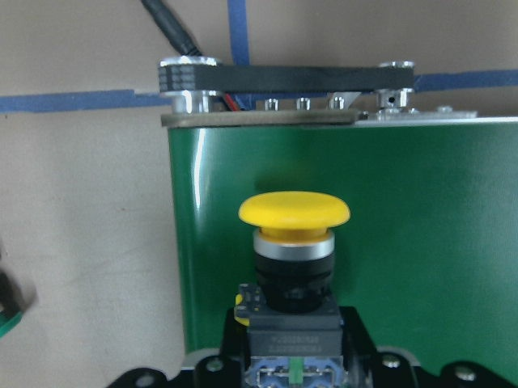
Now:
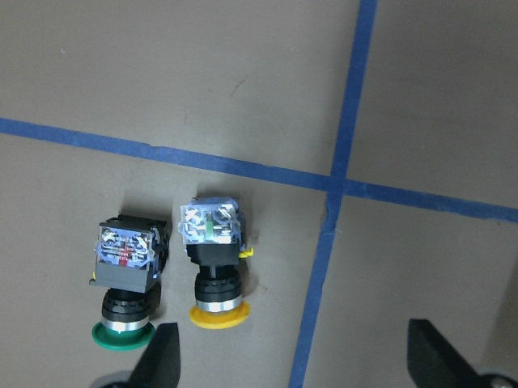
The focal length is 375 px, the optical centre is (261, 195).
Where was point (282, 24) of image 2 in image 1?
out of view
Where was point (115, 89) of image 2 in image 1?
out of view
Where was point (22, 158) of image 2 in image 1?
out of view
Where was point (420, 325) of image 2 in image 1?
on the gripper
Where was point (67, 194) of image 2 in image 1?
out of view
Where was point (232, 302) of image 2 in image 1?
out of view
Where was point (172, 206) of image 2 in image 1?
out of view
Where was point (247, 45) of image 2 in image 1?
out of view
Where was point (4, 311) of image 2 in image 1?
out of view
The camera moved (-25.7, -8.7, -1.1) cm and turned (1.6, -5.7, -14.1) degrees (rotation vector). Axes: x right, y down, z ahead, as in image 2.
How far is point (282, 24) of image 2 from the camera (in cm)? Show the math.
In image 1: out of view, so can't triangulate
Estimated depth ≈ 22.3 cm
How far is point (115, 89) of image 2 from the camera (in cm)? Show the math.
In image 1: out of view, so can't triangulate
Estimated depth ≈ 23.6 cm
